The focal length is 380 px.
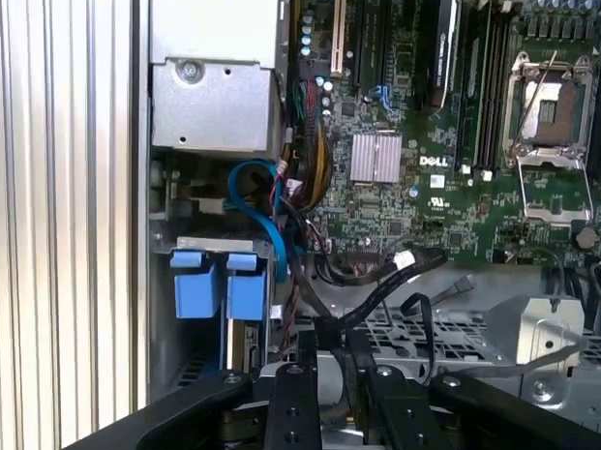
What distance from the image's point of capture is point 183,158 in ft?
0.792

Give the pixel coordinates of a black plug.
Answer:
(328, 333)

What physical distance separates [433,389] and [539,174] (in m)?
0.323

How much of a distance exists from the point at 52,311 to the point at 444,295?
0.396m

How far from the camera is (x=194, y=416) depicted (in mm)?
93

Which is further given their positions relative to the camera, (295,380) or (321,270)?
(321,270)

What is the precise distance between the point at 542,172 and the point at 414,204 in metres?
0.122

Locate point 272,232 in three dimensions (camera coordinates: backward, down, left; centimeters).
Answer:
(-26.5, 0.5, 1.9)

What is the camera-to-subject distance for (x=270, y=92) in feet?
0.667

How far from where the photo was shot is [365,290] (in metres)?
0.364

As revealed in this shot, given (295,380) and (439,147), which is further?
(439,147)

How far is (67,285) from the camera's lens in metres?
0.385

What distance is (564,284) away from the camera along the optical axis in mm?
373

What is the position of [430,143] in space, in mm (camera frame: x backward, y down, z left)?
(-347, -74, -118)

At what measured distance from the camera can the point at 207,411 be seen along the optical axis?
0.097m

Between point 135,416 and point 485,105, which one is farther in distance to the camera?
point 485,105

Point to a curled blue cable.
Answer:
[269, 225]

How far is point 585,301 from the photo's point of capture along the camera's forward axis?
371 millimetres

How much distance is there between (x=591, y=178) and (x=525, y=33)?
0.478ft
